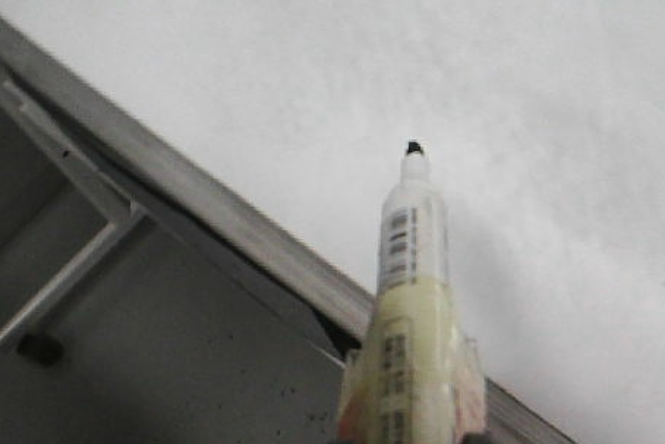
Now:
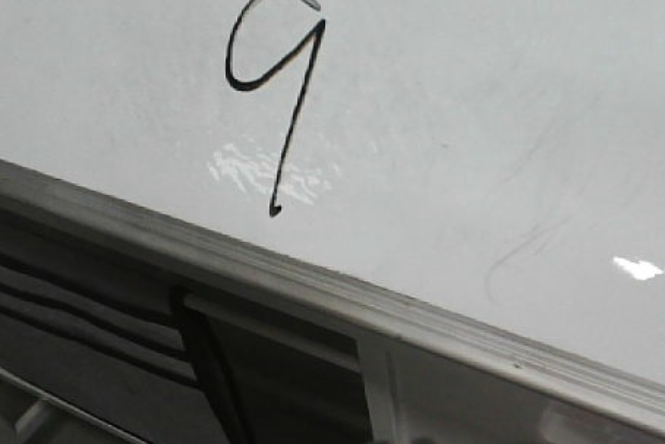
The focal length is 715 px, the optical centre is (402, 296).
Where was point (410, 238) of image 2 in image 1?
[586, 374]
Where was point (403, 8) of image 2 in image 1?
[655, 75]
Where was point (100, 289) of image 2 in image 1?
hidden
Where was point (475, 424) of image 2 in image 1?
out of view
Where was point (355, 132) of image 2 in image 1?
[540, 221]
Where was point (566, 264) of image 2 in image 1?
out of view
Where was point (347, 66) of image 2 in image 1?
[549, 132]
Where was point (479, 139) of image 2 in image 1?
out of view
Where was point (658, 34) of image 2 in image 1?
out of view
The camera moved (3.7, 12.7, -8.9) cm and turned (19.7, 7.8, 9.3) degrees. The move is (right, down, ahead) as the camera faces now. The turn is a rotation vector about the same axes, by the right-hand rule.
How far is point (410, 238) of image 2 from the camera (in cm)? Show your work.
Match in image 1: (586, 374)
Lens distortion: small
With the camera's turn undone = (586, 374) rotated by (-19.7, -7.8, -9.3) degrees = (529, 610)
Disparity in y = 610 - 238 = 372 px
Pixels from centre = 610 - 296 = 314 px
Depth = (focal length * move down - pixels from centre * move ahead) / disparity = (715 * 12.7 - 314 * (-8.9)) / 372 = (9080.5 - (-2794.6)) / 372 = 11875.1 / 372 = 31.9 cm
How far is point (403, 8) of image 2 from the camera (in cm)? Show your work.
Match in image 1: (655, 75)
Lens distortion: small
With the camera's turn undone = (655, 75) rotated by (-19.7, -7.8, -9.3) degrees = (524, 303)
Disparity in y = 303 - 8 = 295 px
Pixels from centre = 303 - 296 = 7 px
Depth = (focal length * move down - pixels from centre * move ahead) / disparity = (715 * 12.7 - 7 * (-8.9)) / 295 = (9080.5 - (-62.3)) / 295 = 9142.8 / 295 = 31.0 cm
